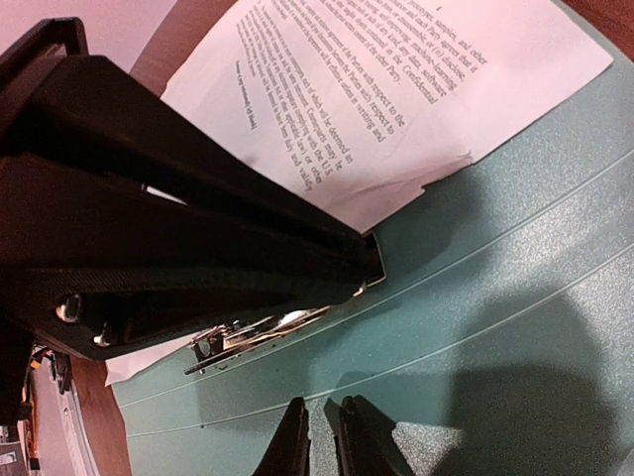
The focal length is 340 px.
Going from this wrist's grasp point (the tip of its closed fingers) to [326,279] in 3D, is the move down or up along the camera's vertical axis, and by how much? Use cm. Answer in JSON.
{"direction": "up", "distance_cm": 4.4}

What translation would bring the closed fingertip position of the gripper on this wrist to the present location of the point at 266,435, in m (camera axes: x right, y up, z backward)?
(-0.021, -0.023, -0.020)

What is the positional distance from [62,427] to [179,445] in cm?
35.9

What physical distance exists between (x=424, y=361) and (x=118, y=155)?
91 millimetres

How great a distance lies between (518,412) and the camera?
6.9cm

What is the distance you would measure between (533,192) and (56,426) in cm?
60.1

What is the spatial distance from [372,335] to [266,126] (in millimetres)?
105

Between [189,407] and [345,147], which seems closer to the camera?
[345,147]

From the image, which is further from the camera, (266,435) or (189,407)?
(189,407)

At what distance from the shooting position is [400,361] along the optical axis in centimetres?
9.3

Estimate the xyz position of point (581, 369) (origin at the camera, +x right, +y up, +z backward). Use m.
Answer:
(0.066, -0.033, -0.062)

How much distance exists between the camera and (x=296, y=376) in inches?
4.44

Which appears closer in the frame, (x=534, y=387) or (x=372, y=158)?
(x=534, y=387)

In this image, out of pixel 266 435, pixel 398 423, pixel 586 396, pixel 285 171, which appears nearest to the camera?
pixel 586 396

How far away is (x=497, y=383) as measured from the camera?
7.5cm

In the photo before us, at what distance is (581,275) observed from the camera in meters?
0.07

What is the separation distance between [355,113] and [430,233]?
2.21 inches

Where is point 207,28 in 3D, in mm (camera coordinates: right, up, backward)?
(-99, 185, -250)

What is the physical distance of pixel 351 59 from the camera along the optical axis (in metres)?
0.13

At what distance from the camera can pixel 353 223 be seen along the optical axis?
0.366 ft

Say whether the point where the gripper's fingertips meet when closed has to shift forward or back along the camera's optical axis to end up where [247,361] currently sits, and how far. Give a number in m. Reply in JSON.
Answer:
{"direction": "forward", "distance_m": 0.034}

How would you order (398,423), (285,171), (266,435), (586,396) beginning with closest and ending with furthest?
(586,396)
(398,423)
(266,435)
(285,171)

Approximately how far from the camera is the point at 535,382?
2.71 inches

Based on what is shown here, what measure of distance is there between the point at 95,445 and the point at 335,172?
30.5 centimetres

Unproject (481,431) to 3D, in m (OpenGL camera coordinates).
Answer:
(0.044, -0.052, -0.073)

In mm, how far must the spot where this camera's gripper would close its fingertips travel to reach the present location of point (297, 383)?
20

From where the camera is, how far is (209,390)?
0.448 ft
